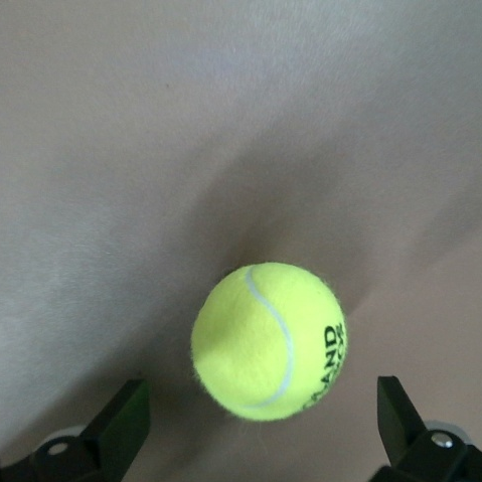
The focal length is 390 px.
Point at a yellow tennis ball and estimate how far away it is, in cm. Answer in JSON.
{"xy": [270, 336], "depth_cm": 14.8}
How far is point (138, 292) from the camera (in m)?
0.197
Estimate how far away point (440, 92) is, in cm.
18.4
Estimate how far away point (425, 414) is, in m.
0.242
